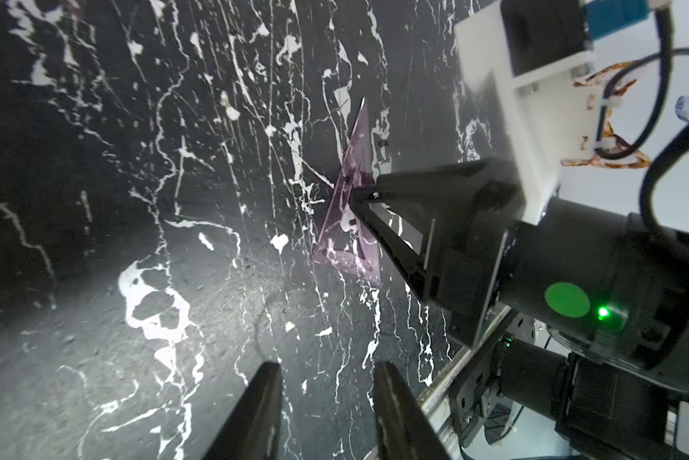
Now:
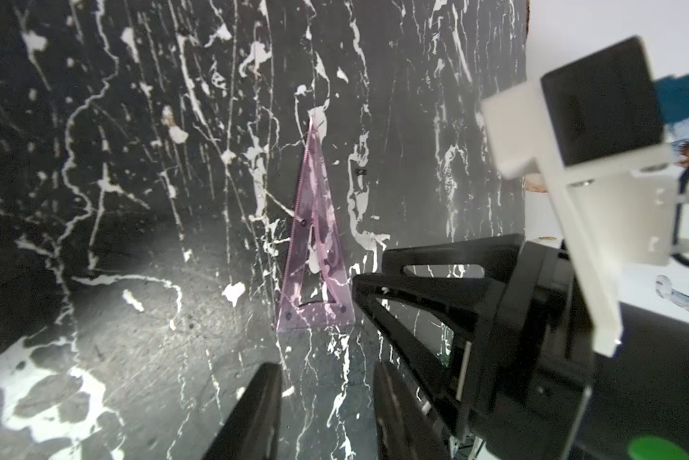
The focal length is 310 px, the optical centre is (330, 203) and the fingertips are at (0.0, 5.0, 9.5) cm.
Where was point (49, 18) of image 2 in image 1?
[143, 30]
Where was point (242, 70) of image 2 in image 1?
[278, 59]
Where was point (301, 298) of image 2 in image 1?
[335, 251]
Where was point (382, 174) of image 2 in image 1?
[403, 146]
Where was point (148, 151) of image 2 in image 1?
[212, 126]
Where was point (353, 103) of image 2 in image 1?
[374, 82]
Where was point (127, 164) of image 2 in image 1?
[197, 137]
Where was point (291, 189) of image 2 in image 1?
[321, 158]
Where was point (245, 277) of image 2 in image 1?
[288, 230]
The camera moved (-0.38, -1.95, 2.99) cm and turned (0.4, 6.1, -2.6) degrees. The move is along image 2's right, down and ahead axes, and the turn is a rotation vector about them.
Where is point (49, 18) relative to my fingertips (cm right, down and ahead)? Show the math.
Same point in image 1: (143, 30)
Lens distortion: small
Without the rotation = (143, 30) rotated by (-0.4, -6.1, 2.6) degrees = (105, 11)
Disparity in x = 105 - 49 = 56 px
Pixels from centre = 105 - 330 = -225 px
Depth = (focal length × move right - pixels from centre × move ahead) / disparity = (310 × (-0.38) - (-225) × 2.99) / 56 = (-117.8 - (-672.75)) / 56 = 554.95 / 56 = 9.9 cm
Right of the camera ≈ -9.0 cm
Down from the camera ≈ -5.6 cm
From the fingertips = (right, down, depth) - fingertips = (-9.0, -5.6, 9.9) - (0.0, 5.0, 9.5) = (-9.0, -10.6, 0.4) cm
Between the fingers? no
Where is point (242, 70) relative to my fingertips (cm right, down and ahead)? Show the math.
Same point in image 1: (278, 59)
Lens distortion: small, but non-square pixels can throw off triangulation
Depth by eye ≈ 14.7 cm
Right of the camera ≈ -4.2 cm
Down from the camera ≈ -5.9 cm
From the fingertips = (right, down, depth) - fingertips = (-4.2, -5.9, 14.7) - (0.0, 5.0, 9.5) = (-4.2, -10.9, 5.2) cm
Between the fingers? no
